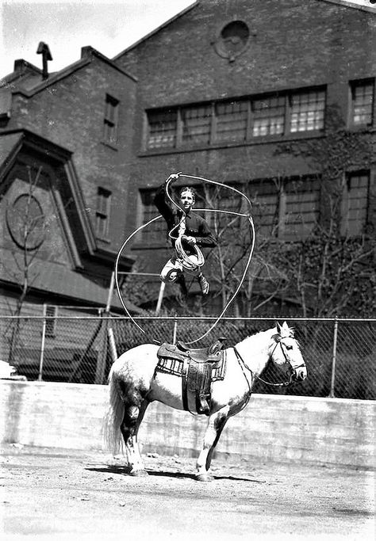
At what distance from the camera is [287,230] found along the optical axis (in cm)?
2723

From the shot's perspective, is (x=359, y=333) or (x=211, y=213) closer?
(x=359, y=333)

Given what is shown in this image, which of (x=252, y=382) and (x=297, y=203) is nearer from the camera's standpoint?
(x=252, y=382)

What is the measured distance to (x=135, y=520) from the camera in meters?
8.28

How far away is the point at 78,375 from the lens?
1850cm

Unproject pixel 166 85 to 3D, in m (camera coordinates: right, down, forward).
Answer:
(-0.87, -7.37, 31.06)

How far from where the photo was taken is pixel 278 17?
2886 centimetres

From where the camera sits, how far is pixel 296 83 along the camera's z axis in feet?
93.2

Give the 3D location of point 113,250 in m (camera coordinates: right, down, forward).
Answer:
(-2.80, -0.74, 29.25)

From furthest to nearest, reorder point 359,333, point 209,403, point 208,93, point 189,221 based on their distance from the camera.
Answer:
point 208,93, point 359,333, point 209,403, point 189,221

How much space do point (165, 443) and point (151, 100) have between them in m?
18.2

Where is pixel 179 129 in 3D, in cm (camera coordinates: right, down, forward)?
(-33, -559, 3094)

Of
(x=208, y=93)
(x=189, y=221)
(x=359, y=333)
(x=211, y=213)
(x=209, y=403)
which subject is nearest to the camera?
(x=189, y=221)

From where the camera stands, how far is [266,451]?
51.4ft

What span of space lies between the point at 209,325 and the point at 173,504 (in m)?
8.43

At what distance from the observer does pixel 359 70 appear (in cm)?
2725

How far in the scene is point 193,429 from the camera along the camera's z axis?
16.3 metres

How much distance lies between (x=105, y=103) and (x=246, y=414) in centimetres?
1778

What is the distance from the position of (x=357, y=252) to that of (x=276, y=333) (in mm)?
13366

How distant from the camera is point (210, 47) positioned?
30234mm

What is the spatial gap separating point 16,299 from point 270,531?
17666mm

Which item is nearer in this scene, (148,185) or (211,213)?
(211,213)

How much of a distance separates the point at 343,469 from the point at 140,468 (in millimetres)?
4667
